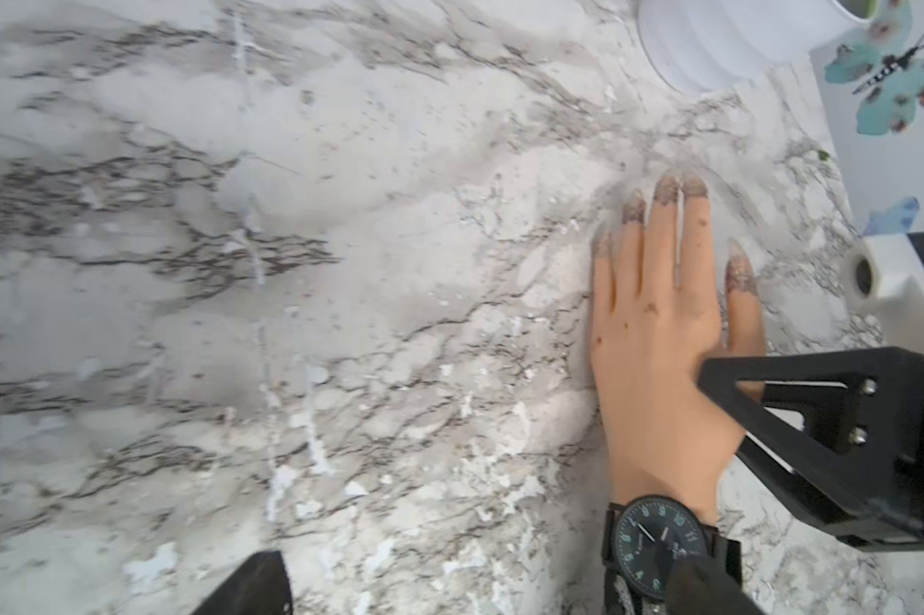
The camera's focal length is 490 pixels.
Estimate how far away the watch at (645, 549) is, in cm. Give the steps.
Real size: about 5.3 cm
Edge pixels: (603, 559), (718, 533)
Size in the image = sqrt((718 - 603)^2 + (559 - 533)^2) = 118 px
Depth = focal length * real size / size in the image = 490 * 5.3 / 118 = 22.0 cm
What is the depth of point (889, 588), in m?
0.418
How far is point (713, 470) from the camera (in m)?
0.230
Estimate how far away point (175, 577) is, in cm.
17.2
